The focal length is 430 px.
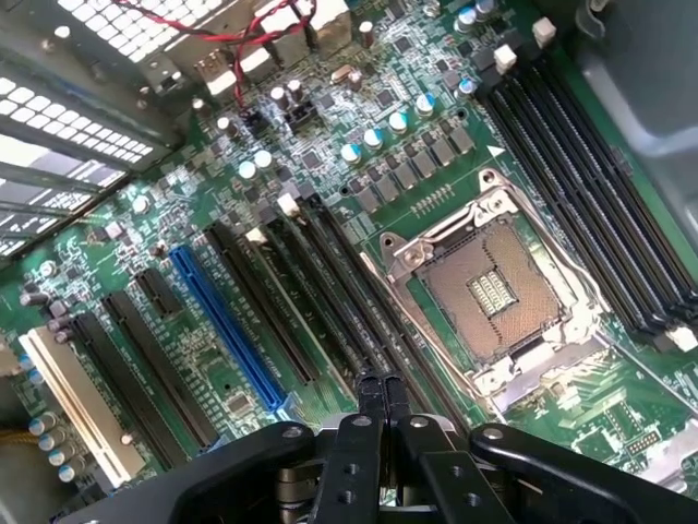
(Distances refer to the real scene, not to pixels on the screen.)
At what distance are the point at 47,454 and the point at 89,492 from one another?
0.105ft

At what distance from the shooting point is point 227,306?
21.2 centimetres

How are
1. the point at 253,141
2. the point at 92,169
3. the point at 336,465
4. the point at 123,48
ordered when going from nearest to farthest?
the point at 336,465
the point at 123,48
the point at 92,169
the point at 253,141

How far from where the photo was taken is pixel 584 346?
194 mm

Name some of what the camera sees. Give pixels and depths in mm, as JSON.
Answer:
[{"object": "empty processor socket", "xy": [496, 289], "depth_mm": 207}]

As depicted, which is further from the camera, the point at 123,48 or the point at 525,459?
the point at 123,48

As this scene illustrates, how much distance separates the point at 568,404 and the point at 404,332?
0.089 metres

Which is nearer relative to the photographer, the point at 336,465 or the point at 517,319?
the point at 336,465

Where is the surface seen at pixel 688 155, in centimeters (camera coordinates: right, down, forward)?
(14.2, -4.6, 17.6)

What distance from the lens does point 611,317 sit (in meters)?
0.204

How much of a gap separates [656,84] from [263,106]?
0.171m

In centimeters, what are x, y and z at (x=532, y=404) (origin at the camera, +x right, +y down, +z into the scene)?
(9.1, 6.7, 20.9)

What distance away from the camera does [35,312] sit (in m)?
0.219

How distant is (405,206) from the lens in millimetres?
208

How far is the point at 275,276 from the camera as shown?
0.190 meters

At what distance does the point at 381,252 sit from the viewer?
0.209m

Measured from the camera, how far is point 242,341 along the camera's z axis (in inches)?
8.05

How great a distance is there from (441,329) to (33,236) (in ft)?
0.673
